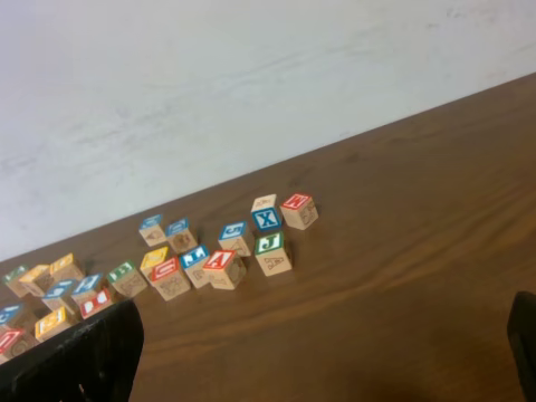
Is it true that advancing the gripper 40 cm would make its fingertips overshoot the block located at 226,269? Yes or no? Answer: yes
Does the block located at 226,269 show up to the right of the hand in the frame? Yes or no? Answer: no
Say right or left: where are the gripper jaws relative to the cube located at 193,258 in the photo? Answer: right
